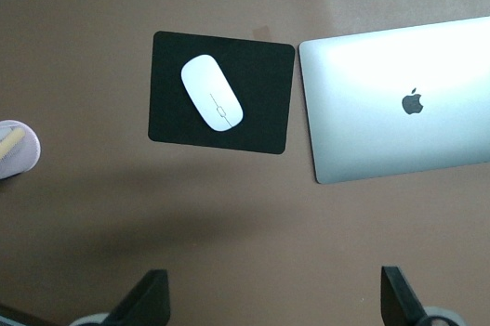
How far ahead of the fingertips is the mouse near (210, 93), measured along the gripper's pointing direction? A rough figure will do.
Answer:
35 cm
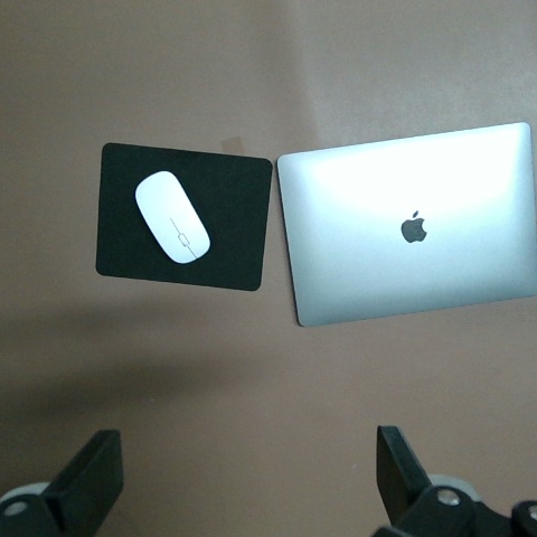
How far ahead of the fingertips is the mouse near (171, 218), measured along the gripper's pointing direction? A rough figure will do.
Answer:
35 cm
